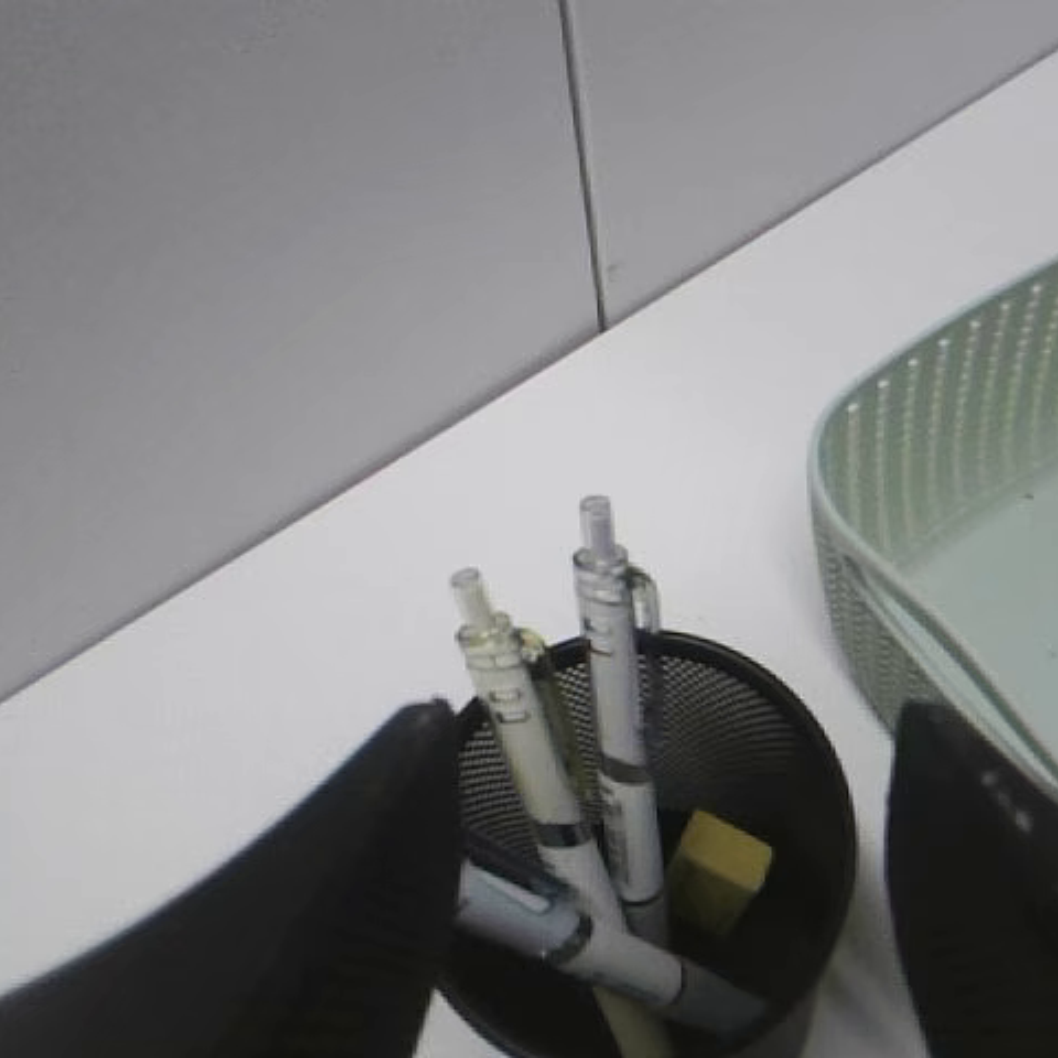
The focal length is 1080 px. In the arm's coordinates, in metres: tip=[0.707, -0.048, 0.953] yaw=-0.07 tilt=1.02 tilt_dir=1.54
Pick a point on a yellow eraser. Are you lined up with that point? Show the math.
Yellow eraser: pixel (719, 862)
Where the gripper would land if it went straight down: (697, 1042)
Error right in the image: about 0.005 m
Error up in the image: about 0.029 m
Image right, in the arm's axes = (cos(yaw), sin(yaw)) = (cos(-0.07), sin(-0.07)) = (0.998, -0.070)
Image up, in the arm's axes = (-sin(yaw), cos(yaw)) = (0.070, 0.998)
Move = error right * image right + error up * image up = 0.005 * (0.998, -0.070) + 0.029 * (0.070, 0.998) = (0.007, 0.029) m
New position = tip + move = (0.707, -0.048) + (0.007, 0.029) = (0.714, -0.019) m
Length of the move = sqrt(0.007^2 + 0.029^2) = 0.030 m
Lined up (within 0.02 m)? 0.030 >= 0.02, so no
